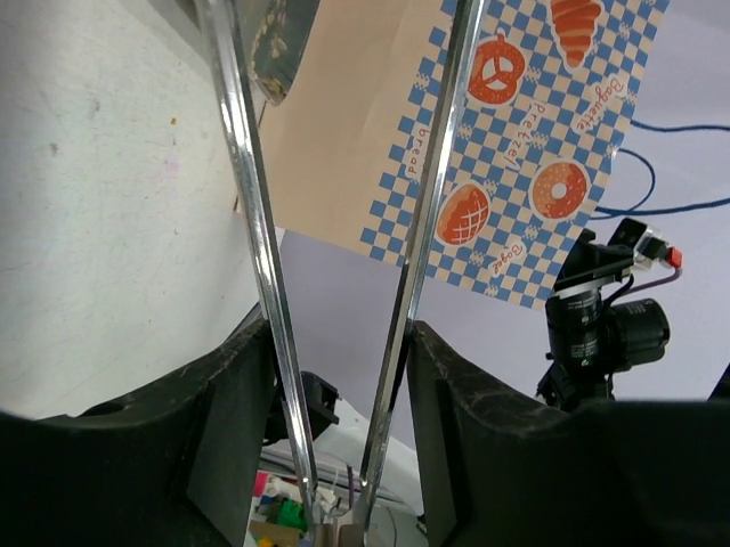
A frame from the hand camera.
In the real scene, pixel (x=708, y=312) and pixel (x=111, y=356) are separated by 42.6 inches, point to point.
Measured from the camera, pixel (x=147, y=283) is 8.9 inches away.
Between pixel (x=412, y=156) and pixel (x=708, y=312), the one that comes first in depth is pixel (x=412, y=156).
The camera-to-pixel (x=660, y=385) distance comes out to 36.7 inches.
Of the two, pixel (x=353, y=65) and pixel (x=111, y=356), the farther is pixel (x=353, y=65).
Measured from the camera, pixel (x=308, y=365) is 35.4 inches away.
